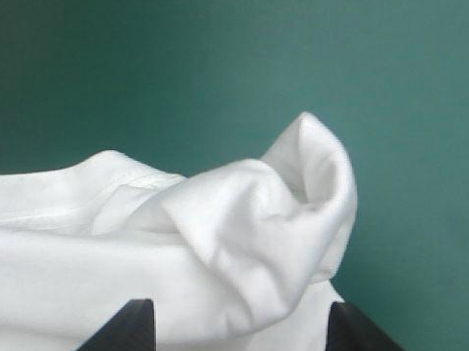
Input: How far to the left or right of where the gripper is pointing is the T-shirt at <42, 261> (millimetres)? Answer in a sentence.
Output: The lateral offset of the T-shirt at <42, 261> from the gripper fingertips is 65 mm to the left.
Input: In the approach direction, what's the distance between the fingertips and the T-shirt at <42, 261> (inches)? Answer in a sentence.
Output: The gripper's remaining advance to be level with the T-shirt at <42, 261> is 1.6 in.
